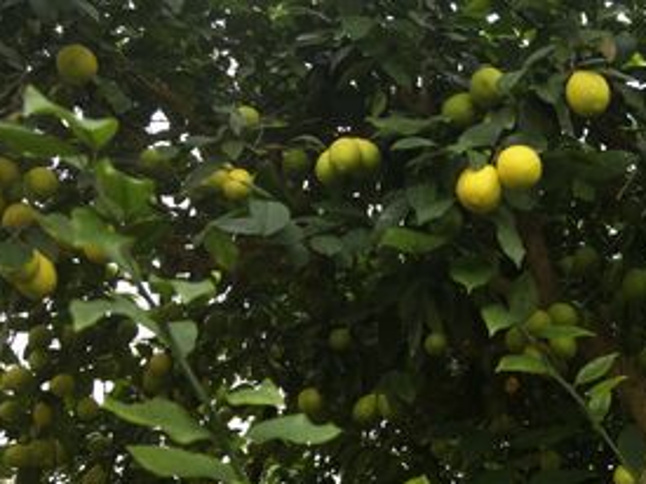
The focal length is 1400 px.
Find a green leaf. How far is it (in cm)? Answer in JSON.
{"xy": [158, 419], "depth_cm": 122.2}
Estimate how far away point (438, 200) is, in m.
1.79
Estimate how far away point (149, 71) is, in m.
2.10
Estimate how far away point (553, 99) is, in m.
1.78
